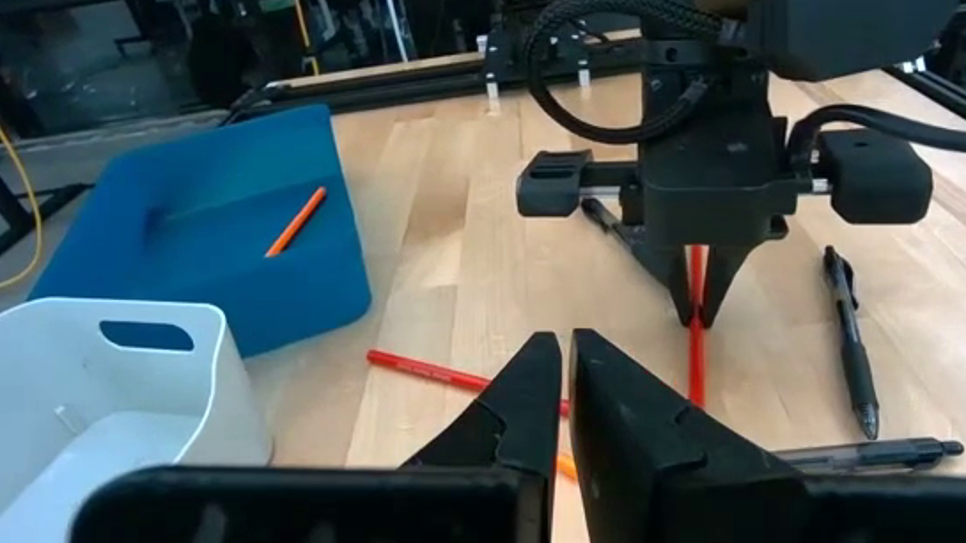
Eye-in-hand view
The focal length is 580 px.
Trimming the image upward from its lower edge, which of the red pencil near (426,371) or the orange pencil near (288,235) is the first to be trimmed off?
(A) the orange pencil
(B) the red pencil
(B)
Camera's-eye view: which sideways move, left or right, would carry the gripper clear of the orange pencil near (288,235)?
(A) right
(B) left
(A)
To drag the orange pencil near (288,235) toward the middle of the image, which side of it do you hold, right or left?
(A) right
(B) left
(A)
